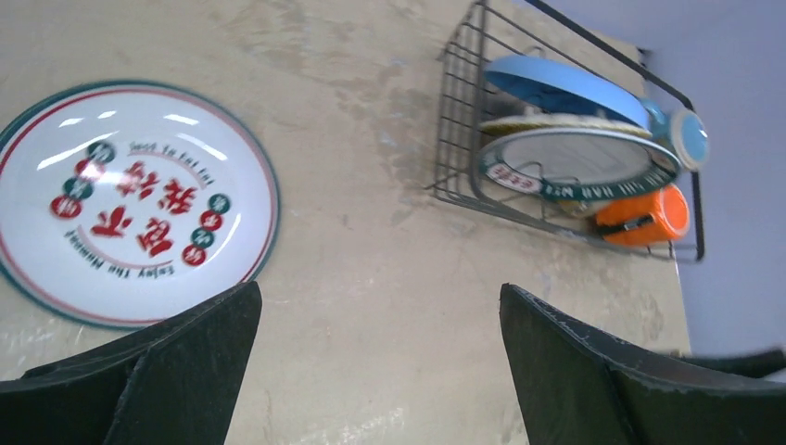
Question: In the frame, are the jaws right or left of the blue plate seen at [558, 87]?
[a] right
[b] left
Answer: b

Question: What vertical direction in the picture is the blue plate seen at [558, 87] from the rack seen at [462, 187], up or down?
[a] up
[b] down
Answer: a

Question: versus the white green-rimmed plate seen at [140, 189], is the rack seen at [462, 187] farther or closer in camera depth?
[a] farther
[b] closer
Answer: a

Question: Direction check: does moving the blue plate seen at [558, 87] to the white green-rimmed plate seen at [140, 189] mean going left or right in the image?
[a] left
[b] right
Answer: a

Question: In terms of the image's left and right, which way does the white green-rimmed plate seen at [140, 189] go to reach the rack seen at [462, 187]?
[a] right
[b] left
Answer: a

Question: Will the fingertips stop short of the blue plate seen at [558, 87] if the gripper is pushed forward 37 cm?
[a] Yes
[b] No
Answer: b

Question: On the screen, to get to the blue plate seen at [558, 87], which vertical direction does the white green-rimmed plate seen at [140, 189] need to take?
[a] down
[b] up
Answer: b

